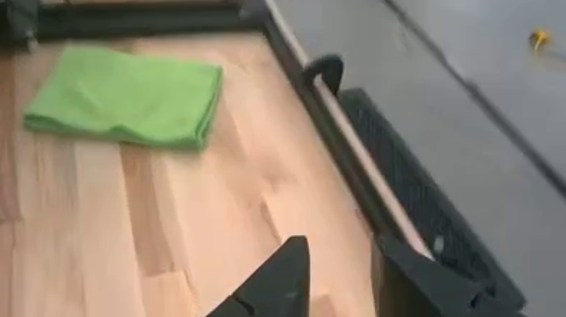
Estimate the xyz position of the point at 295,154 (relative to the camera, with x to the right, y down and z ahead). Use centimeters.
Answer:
(1.4, -0.5, 53.4)

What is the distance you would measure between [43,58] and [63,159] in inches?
7.29

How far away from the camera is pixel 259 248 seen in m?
0.438

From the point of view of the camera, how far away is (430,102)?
2.153 m

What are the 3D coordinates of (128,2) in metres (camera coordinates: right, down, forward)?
(-0.222, -0.225, 0.683)

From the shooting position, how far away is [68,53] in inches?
22.59

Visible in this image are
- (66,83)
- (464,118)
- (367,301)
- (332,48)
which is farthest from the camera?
(332,48)

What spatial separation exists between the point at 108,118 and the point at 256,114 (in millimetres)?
169

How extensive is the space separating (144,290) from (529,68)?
2.626 m

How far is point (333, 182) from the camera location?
0.511 metres

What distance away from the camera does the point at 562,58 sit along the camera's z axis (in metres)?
2.618

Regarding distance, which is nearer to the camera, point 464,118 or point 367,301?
point 367,301

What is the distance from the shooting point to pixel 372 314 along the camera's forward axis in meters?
0.405

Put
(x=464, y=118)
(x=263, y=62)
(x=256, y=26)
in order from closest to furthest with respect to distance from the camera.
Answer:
(x=263, y=62) → (x=256, y=26) → (x=464, y=118)

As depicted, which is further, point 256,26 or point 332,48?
point 332,48

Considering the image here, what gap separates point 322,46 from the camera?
2.375 metres

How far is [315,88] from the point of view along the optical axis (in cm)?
60.5

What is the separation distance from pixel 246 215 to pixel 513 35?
277.5 centimetres

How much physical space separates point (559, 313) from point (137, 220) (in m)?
1.495

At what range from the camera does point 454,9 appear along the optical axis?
2.860m

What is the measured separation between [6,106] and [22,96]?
22 mm

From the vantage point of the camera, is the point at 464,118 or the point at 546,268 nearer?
the point at 546,268

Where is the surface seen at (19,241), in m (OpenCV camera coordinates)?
(-0.230, 0.073, 0.409)
